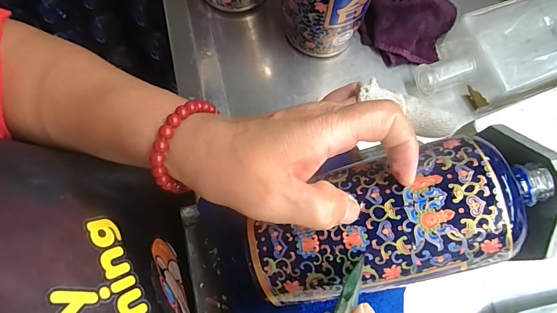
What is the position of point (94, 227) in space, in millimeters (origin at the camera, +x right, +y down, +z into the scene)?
(-108, 42, 224)

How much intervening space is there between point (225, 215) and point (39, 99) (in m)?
0.155

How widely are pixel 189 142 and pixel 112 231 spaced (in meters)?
0.086

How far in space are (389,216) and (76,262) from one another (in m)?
0.173

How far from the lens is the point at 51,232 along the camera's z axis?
199 millimetres

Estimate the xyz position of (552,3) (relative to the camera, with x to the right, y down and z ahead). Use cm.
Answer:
(27.0, -15.1, 34.0)

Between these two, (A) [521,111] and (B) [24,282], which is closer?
(B) [24,282]

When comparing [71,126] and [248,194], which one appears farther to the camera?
[71,126]

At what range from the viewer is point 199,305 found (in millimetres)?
294

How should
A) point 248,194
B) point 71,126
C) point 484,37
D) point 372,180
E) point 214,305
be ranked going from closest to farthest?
1. point 248,194
2. point 372,180
3. point 71,126
4. point 214,305
5. point 484,37

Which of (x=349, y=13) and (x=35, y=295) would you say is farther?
(x=349, y=13)

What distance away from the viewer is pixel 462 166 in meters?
0.198

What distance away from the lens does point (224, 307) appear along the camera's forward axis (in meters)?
0.294

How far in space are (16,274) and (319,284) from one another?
0.152 meters

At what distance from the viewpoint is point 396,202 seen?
0.661 ft

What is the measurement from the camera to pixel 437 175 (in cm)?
20.0

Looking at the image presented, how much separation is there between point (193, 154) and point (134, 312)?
0.105 meters

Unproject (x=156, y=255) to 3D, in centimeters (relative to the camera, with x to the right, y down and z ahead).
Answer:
(-9.5, 7.8, 29.2)

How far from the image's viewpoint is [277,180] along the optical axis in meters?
0.178

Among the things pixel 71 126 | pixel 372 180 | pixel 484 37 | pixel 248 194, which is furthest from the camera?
pixel 484 37

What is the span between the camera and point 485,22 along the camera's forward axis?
33.4 centimetres

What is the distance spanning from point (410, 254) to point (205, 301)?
0.174 metres

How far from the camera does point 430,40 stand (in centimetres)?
37.3
